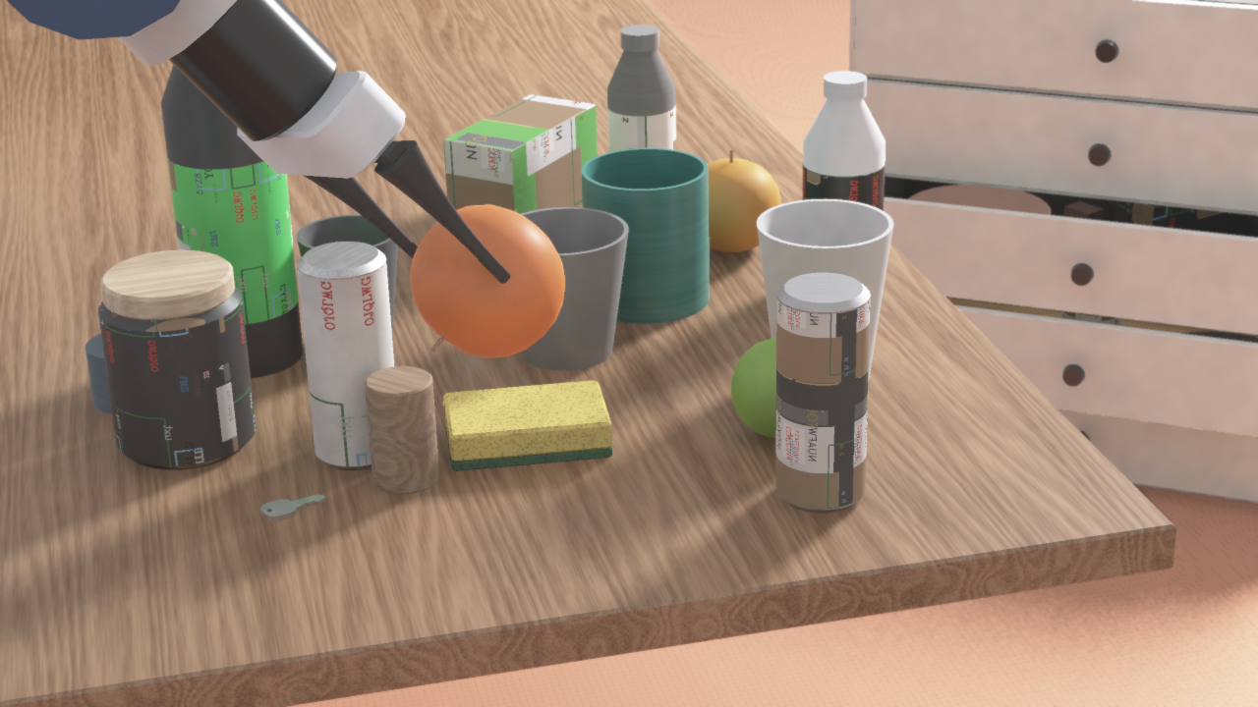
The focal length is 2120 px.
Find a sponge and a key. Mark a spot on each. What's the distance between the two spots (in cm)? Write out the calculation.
Sponge: pixel (527, 425), depth ≈ 130.3 cm
Key: pixel (288, 507), depth ≈ 125.9 cm
Difference in the image plane ≈ 14.7 cm
Depth difference = 130.3 - 125.9 = 4.4 cm
Total distance = sqrt(difference in the image plane^2 + depth difference^2) = sqrt(14.7^2 + 4.4^2) = 15.3 cm
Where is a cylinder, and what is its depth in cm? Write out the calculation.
Location: (402, 429)
Edge pixels: (397, 366), (406, 493)
Apparent span = sqrt((406 - 397)^2 + (493 - 366)^2) = 127 px
Actual span ≈ 7.7 cm
Depth = focal length * actual span / apparent span = 2120 * 7.7 / 127 = 128.5 cm
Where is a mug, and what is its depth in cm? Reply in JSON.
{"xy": [656, 229], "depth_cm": 147.1}
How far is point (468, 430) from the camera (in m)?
1.30
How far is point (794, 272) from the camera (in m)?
1.34
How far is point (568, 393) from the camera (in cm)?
134.3
